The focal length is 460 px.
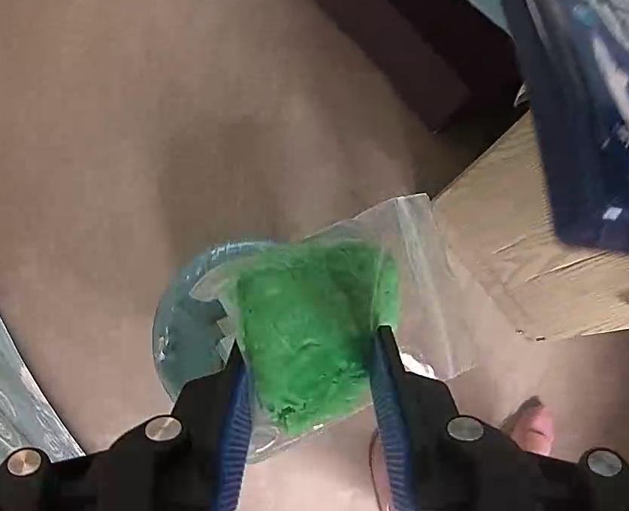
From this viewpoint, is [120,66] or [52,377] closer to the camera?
[52,377]

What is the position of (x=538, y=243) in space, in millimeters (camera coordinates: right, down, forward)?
(329, -16, 625)

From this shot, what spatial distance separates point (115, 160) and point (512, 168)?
2.267ft

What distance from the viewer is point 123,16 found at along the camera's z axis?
886 mm

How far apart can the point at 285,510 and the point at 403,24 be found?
90.0 centimetres

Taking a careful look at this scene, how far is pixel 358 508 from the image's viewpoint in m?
0.743

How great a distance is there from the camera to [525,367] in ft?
2.783

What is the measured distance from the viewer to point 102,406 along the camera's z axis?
2.328ft

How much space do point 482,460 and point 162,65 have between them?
3.194 feet

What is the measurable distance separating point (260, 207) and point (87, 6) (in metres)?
0.661

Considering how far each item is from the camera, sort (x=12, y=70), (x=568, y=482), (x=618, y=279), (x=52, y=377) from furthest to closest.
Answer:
(x=12, y=70)
(x=52, y=377)
(x=618, y=279)
(x=568, y=482)

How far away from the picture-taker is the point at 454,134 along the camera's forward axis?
936mm

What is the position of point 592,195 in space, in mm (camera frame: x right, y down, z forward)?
(54, -11, 78)

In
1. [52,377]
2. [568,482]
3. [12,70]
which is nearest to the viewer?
[568,482]

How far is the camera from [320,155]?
0.880 m

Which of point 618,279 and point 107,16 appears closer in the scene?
point 618,279

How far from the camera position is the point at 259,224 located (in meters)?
0.831

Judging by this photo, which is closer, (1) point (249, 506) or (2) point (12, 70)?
(1) point (249, 506)

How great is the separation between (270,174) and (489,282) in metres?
0.458

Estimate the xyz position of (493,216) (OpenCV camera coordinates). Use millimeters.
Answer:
(280, -59, 688)

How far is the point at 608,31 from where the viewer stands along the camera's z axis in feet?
0.311

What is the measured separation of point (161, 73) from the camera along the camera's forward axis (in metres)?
0.867

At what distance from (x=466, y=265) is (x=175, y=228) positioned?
551 mm
